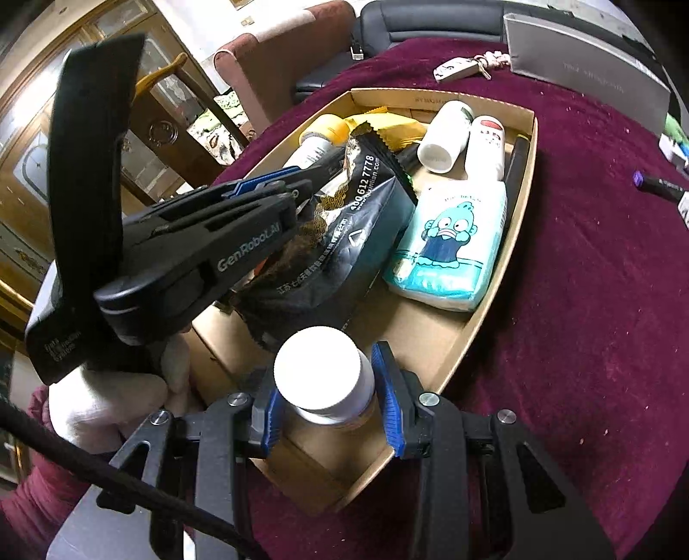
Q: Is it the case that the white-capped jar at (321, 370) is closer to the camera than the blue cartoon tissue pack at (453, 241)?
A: Yes.
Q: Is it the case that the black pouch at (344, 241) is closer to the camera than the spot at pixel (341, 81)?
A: Yes.
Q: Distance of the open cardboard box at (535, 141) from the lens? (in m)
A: Approx. 0.124 m.
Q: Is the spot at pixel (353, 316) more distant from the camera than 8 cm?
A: Yes.
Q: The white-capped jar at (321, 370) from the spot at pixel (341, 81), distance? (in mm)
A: Approx. 418 mm.
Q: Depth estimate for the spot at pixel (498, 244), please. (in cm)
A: Approx. 11.1 cm.
